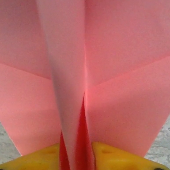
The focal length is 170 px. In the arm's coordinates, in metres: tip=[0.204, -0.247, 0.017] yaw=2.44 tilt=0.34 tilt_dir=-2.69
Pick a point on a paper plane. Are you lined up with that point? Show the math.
Paper plane: at (127, 51)
Where the gripper would land: (78, 151)
Gap right in the picture ≈ 0.021 m
Gap up in the picture ≈ 0.053 m
Picture right, in the arm's axes = (cos(yaw), sin(yaw)) = (cos(2.44), sin(2.44)) = (-0.764, 0.645)
Picture up, in the arm's axes = (-sin(yaw), cos(yaw)) = (-0.645, -0.764)
Move = gap right × picture right + gap up × picture up = 0.021 × (-0.764, 0.645) + 0.053 × (-0.645, -0.764) = (-0.050, -0.027) m
Goal = tip + move = (0.204, -0.247) + (-0.050, -0.027) = (0.154, -0.274) m
Length of the move = √((-0.050)² + (-0.027)²) = 0.057 m
Lined up (within 0.02 m)? 0.057 ≥ 0.02, so no
